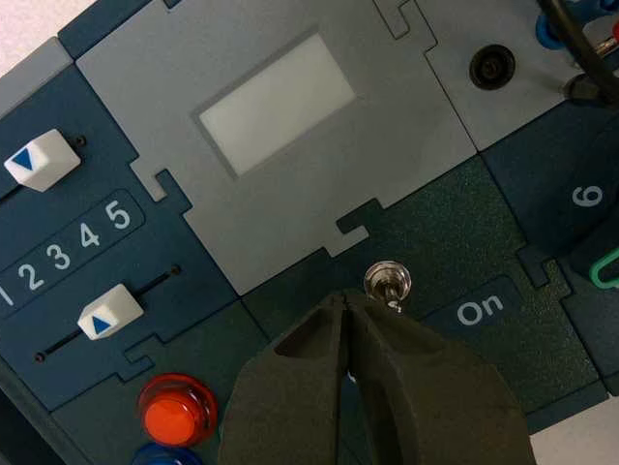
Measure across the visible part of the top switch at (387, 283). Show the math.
Real size ≈ 1.8 cm
Edges: (365, 274), (409, 292)
Size in pixels = √((409 − 365)² + (292 − 274)²) = 48 px
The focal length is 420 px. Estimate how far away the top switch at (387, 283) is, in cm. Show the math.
Distance = focal length × real size / size in pixels = 420 × 1.8 / 48 = 15.8 cm
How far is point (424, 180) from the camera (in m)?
0.143
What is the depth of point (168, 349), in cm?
16.3
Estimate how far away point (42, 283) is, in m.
0.159
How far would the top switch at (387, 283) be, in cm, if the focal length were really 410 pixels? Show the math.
Distance = focal length × real size / size in pixels = 410 × 1.8 / 48 = 15.4 cm
